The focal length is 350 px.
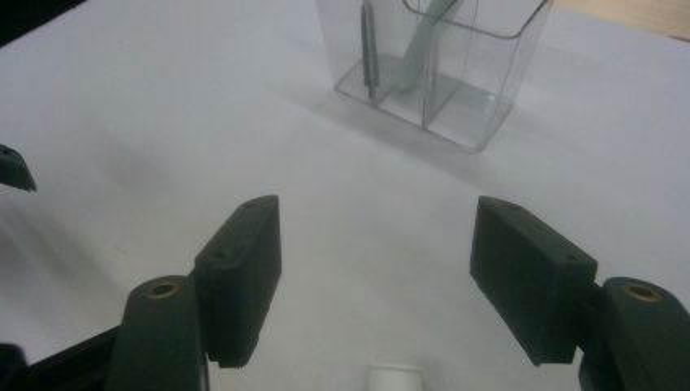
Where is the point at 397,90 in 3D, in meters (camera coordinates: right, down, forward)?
(0.036, -0.071, 0.236)

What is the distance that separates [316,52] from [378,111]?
0.092m

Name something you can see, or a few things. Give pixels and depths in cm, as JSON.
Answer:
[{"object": "organiser", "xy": [436, 69], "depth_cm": 20.0}]

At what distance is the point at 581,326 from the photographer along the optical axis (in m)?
0.067

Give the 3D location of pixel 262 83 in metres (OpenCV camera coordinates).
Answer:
(-0.069, -0.096, 0.299)

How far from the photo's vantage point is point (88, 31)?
375mm

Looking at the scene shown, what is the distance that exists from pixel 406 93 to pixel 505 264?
17.1 cm

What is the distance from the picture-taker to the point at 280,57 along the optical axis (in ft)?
1.031

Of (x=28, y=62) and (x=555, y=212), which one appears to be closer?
(x=555, y=212)

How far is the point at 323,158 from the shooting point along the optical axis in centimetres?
24.9

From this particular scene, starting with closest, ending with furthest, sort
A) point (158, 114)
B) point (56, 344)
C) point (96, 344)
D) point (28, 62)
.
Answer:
point (96, 344)
point (56, 344)
point (158, 114)
point (28, 62)

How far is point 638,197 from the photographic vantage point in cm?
20.6

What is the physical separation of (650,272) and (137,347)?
0.233m

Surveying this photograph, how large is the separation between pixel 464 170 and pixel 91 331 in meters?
0.247

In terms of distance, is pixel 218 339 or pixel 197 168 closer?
pixel 218 339

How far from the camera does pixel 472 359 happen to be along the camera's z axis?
0.568ft

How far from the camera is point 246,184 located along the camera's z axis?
9.67 inches

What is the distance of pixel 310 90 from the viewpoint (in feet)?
0.944
